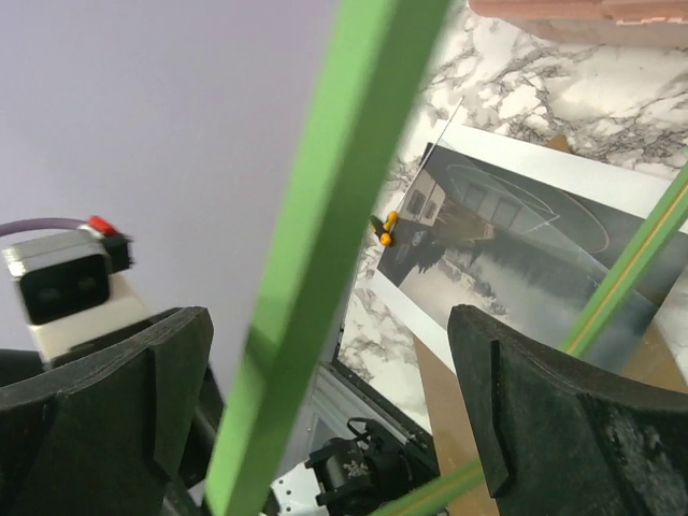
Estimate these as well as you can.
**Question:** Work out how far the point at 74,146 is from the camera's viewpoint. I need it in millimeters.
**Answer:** 577

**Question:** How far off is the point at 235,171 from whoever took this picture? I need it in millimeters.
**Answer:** 692

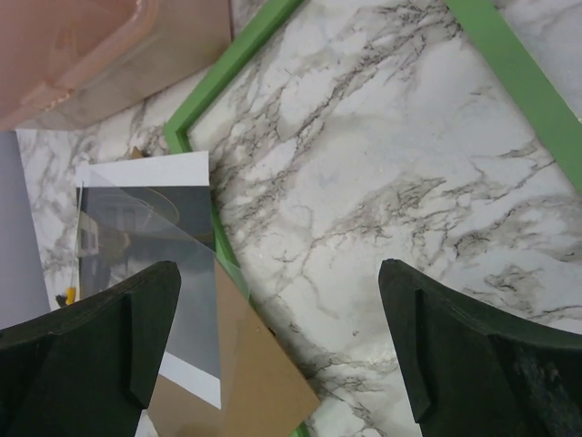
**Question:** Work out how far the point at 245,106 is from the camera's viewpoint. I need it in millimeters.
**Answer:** 388

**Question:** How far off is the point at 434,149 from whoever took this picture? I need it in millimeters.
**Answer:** 276

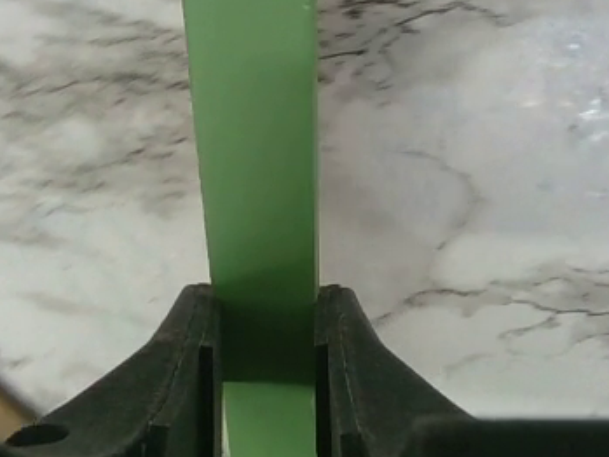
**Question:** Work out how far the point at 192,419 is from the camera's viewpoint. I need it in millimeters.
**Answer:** 99

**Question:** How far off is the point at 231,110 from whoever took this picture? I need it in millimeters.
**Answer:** 113

